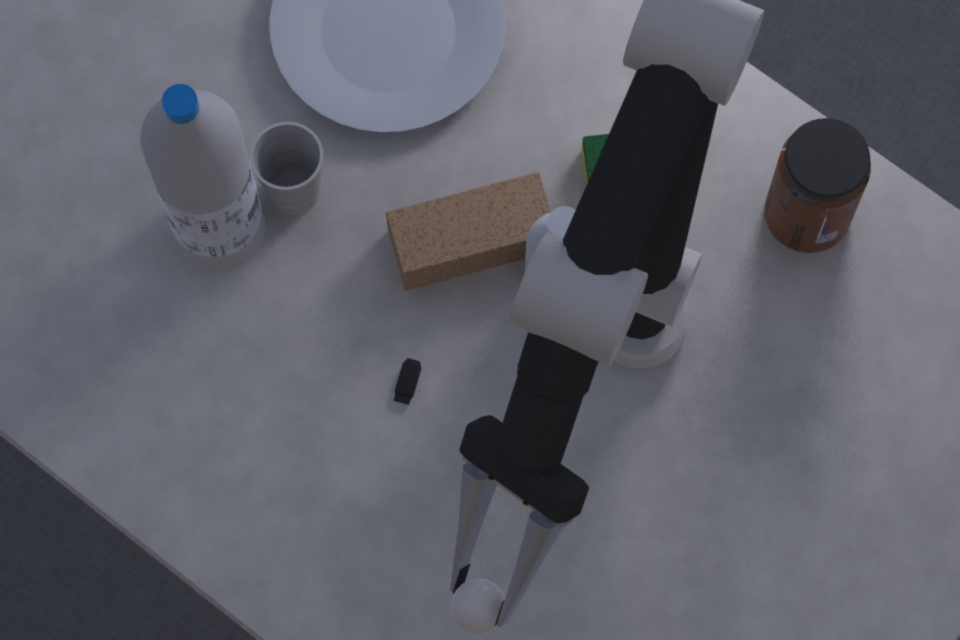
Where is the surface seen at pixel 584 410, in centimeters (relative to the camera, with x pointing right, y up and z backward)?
(9.8, -8.5, -222.0)

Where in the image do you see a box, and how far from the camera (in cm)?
(466, 230), 222.1 cm

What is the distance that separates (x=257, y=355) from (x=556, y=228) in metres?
0.344

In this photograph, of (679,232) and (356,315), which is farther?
(356,315)

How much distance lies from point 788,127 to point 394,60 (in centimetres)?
39.2

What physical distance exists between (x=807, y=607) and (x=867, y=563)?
2.76 inches

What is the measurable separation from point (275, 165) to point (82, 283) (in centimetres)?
21.7

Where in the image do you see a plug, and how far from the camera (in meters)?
(407, 381), 2.222 meters

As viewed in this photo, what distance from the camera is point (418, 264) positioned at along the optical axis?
2211mm

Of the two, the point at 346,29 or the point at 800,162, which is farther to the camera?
the point at 346,29

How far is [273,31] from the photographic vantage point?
7.602 ft

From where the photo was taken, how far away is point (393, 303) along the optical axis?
88.73 inches

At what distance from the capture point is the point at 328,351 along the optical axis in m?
2.239

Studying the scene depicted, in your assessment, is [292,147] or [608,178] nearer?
[608,178]

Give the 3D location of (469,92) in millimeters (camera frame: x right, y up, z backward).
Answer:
(-10, 221, -2298)

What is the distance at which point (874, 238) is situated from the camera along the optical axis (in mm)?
2272

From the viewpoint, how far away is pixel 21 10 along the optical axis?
7.710 ft

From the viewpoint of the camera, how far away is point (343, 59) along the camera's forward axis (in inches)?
91.64

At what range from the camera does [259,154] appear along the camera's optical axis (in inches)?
87.49
